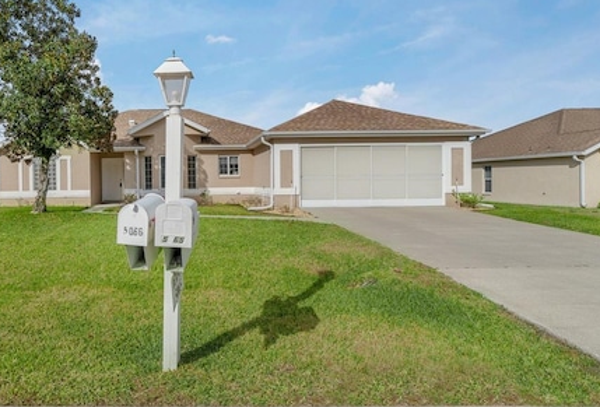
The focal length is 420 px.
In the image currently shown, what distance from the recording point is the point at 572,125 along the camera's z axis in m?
25.3

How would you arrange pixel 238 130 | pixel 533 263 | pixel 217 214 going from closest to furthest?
1. pixel 533 263
2. pixel 217 214
3. pixel 238 130

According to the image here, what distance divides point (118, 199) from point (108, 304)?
15.5m

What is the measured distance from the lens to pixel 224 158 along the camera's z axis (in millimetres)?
19168

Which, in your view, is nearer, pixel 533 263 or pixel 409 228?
pixel 533 263

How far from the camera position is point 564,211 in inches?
680

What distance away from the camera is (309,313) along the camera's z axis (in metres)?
5.09

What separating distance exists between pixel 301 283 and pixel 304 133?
1067 centimetres

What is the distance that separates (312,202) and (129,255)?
13759 millimetres

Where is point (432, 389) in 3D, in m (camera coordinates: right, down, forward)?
(1.03, 1.48, 3.53)

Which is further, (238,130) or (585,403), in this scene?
(238,130)

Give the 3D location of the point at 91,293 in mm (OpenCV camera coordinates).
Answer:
(-2909, 1247, 5499)

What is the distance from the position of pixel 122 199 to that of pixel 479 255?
15692 millimetres

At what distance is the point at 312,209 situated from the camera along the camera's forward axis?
54.4 ft

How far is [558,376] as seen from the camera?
12.7 ft

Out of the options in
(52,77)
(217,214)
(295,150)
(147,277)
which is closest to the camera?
(147,277)

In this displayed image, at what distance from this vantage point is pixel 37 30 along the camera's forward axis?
40.4ft

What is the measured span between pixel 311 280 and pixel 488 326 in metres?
2.45

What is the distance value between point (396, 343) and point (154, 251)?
2.56 meters

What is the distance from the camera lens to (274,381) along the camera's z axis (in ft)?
11.5

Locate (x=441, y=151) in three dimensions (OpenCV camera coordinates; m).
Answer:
(5.58, -2.12, 17.60)

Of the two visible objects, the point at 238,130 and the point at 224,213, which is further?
the point at 238,130

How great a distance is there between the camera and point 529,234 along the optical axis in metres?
11.4
